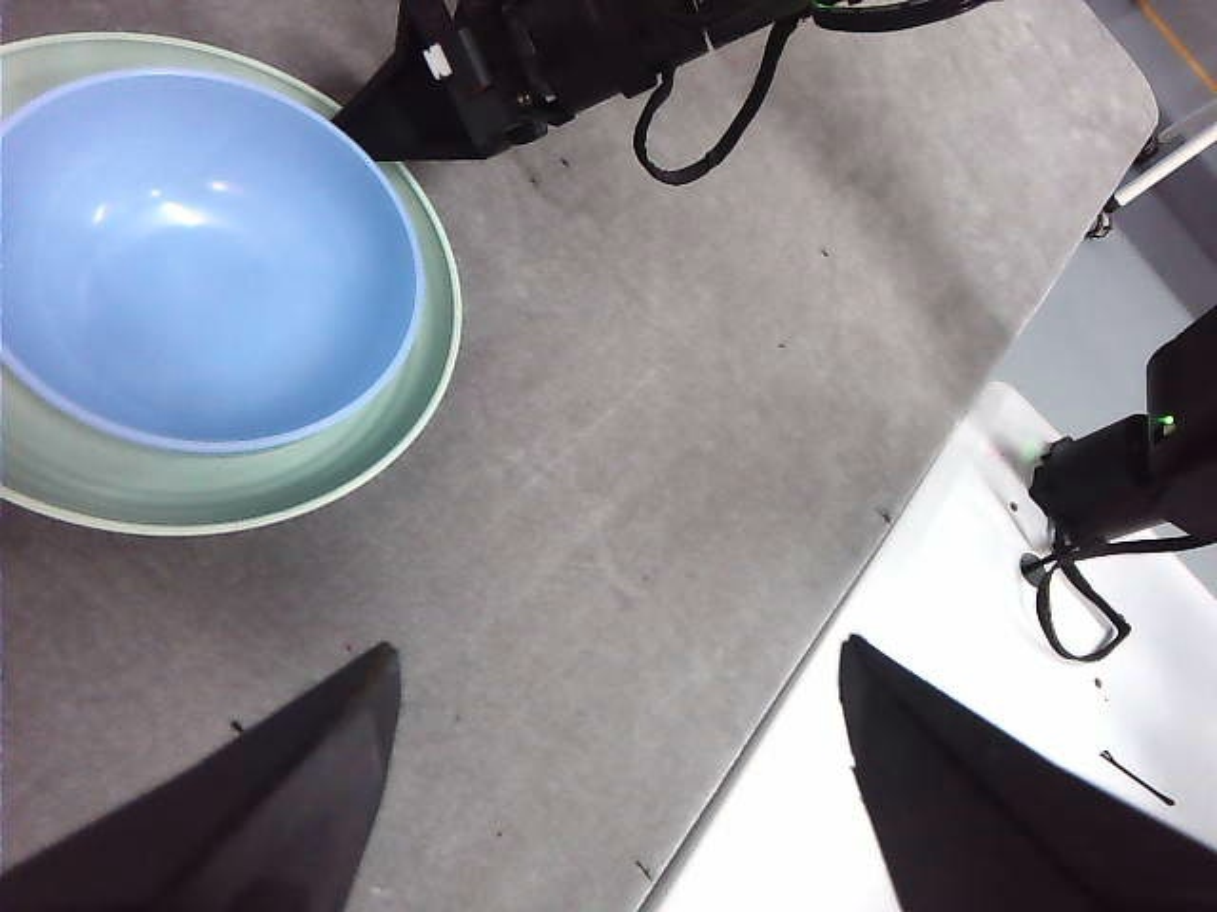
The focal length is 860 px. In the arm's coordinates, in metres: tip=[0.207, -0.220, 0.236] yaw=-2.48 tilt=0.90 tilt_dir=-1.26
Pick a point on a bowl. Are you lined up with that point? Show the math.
Bowl: pixel (200, 257)
Spot straight below the gripper: (380, 806)
Gap right in the image ≈ -0.093 m
Gap up in the image ≈ 0.184 m
Image right, in the arm's axes = (cos(yaw), sin(yaw)) = (cos(-2.48), sin(-2.48)) = (-0.789, -0.614)
Image up, in the arm's axes = (-sin(yaw), cos(yaw)) = (0.614, -0.789)
Move = gap right · image right + gap up · image up = -0.093 · (-0.789, -0.614) + 0.184 · (0.614, -0.789) = (0.186, -0.088) m
New position = tip + move = (0.207, -0.220) + (0.186, -0.088) = (0.393, -0.308) m
Length of the move = √(0.186² + (-0.088)²) = 0.206 m
Lined up (within 0.02 m)? 0.206 ≥ 0.02, so no
